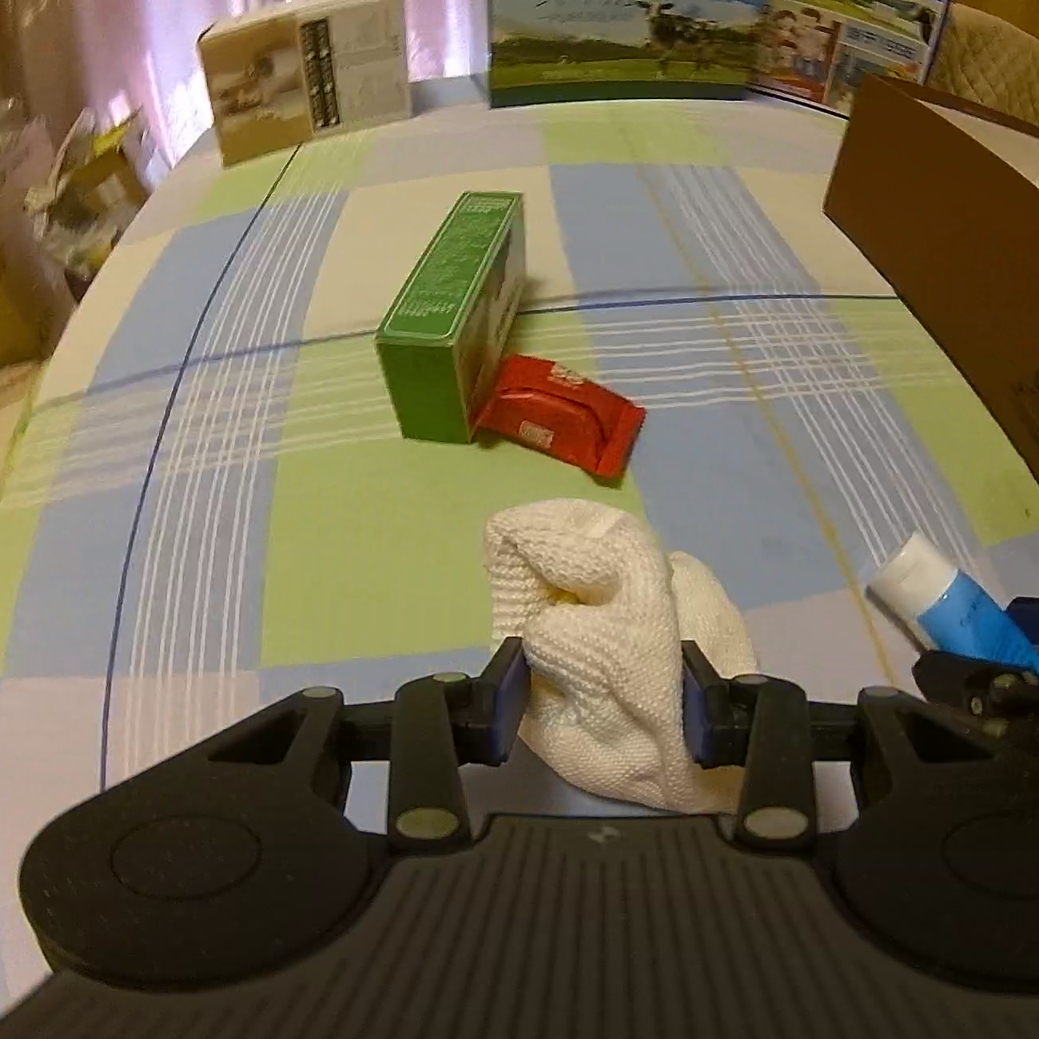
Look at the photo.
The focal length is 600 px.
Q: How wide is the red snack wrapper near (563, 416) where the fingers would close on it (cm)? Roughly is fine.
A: Just about 3 centimeters.
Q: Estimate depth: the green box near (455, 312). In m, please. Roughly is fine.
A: About 0.20 meters from the camera.
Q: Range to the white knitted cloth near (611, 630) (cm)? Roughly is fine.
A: Close to 13 centimeters.
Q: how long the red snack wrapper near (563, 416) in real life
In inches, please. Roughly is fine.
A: It's about 2 inches long.
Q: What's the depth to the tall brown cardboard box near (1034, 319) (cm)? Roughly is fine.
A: About 22 centimeters from the camera.
